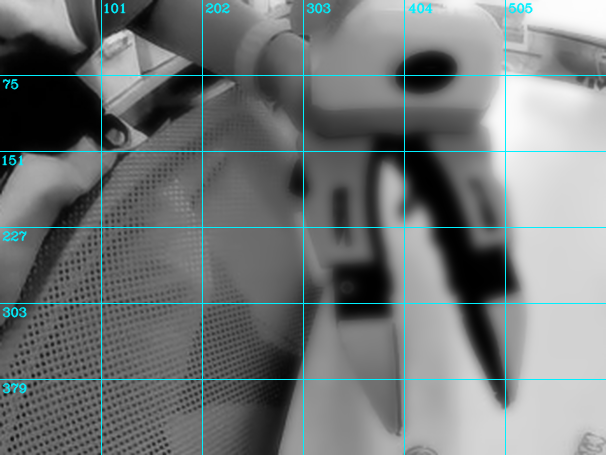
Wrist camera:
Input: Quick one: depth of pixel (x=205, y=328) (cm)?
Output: 25
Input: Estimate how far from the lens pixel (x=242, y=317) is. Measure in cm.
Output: 28
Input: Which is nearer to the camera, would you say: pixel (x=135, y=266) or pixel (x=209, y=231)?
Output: pixel (x=135, y=266)
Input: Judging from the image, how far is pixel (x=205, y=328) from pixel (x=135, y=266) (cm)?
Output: 7
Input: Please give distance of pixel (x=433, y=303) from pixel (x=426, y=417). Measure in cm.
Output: 9
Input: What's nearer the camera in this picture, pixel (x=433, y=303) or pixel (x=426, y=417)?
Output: pixel (x=426, y=417)
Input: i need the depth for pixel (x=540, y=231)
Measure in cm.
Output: 28
